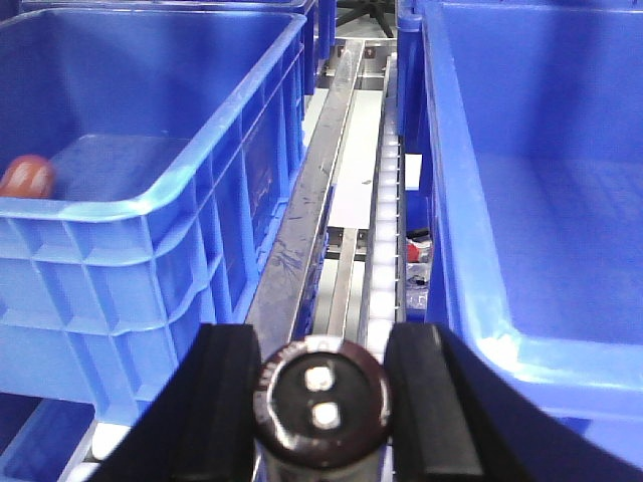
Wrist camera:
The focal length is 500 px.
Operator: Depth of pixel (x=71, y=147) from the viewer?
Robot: 63.8 centimetres
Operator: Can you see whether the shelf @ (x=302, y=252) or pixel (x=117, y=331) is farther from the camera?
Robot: the shelf @ (x=302, y=252)
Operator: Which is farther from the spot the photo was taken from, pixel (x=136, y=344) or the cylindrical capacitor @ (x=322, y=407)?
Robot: pixel (x=136, y=344)
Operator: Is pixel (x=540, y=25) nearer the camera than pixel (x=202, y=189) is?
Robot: no
